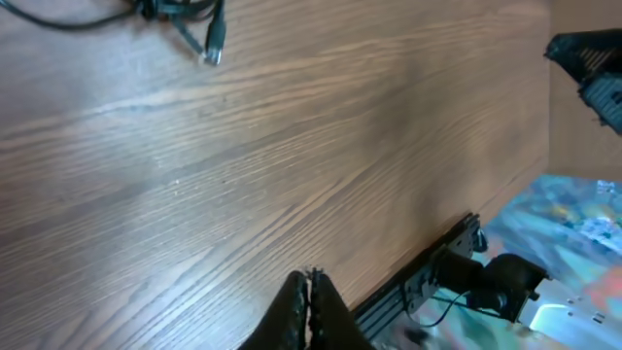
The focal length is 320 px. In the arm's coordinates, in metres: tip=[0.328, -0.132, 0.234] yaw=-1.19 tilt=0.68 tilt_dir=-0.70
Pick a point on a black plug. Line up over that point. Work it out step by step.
Black plug: pixel (217, 29)
Where the gripper would land: (156, 176)
Error right in the image ≈ 0.057 m
Error up in the image ≈ 0.138 m
Image right, in the arm's axes = (cos(yaw), sin(yaw)) = (cos(-1.19), sin(-1.19)) = (0.372, -0.928)
Image up, in the arm's axes = (-sin(yaw), cos(yaw)) = (0.928, 0.372)
Move = error right * image right + error up * image up = 0.057 * (0.372, -0.928) + 0.138 * (0.928, 0.372) = (0.149, -0.002) m
Goal = tip + move = (0.328, -0.132) + (0.149, -0.002) = (0.477, -0.134) m
Distance to move = sqrt(0.149^2 + (-0.002)^2) = 0.149 m
Lined up to begin with (within 0.02 m)? 0.149 >= 0.02, so no
